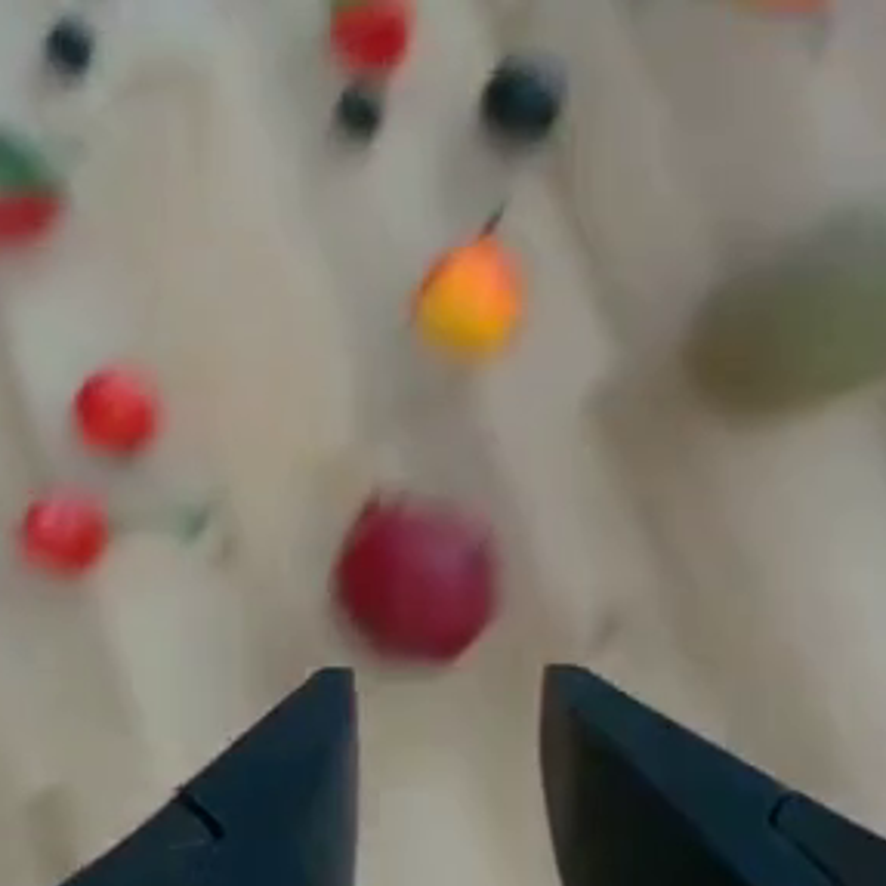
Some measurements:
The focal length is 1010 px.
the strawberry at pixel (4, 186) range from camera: 29.3 centimetres
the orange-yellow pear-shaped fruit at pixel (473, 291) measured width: 3.0 centimetres
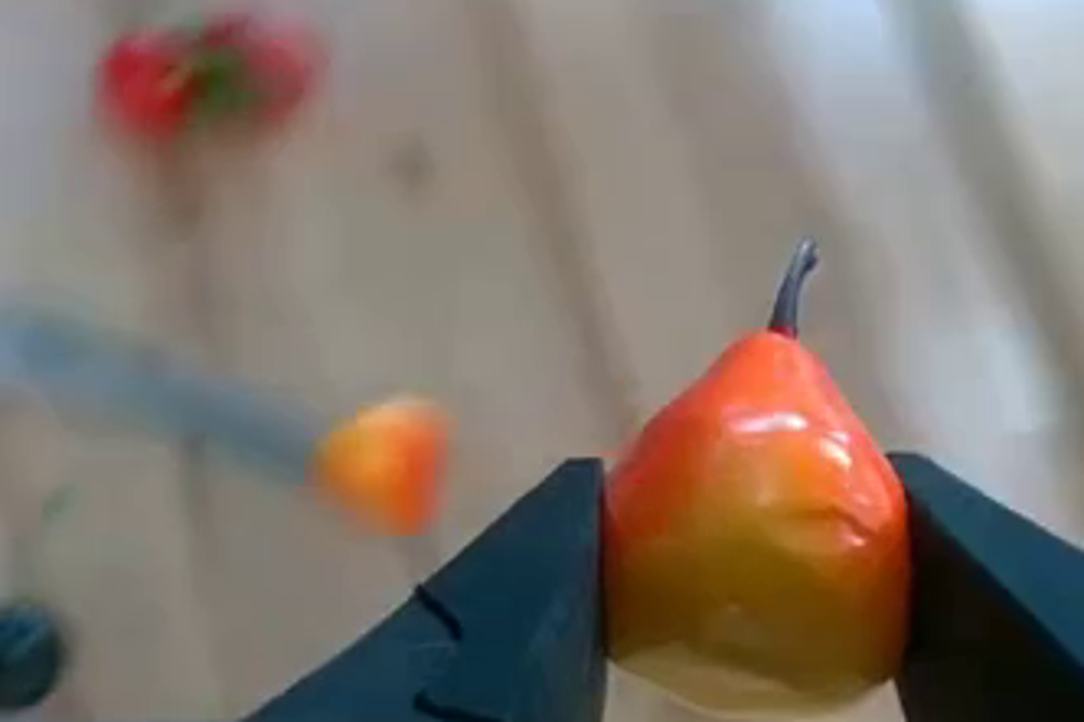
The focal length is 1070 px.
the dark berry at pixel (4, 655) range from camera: 23.4 centimetres
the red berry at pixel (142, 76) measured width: 2.3 centimetres
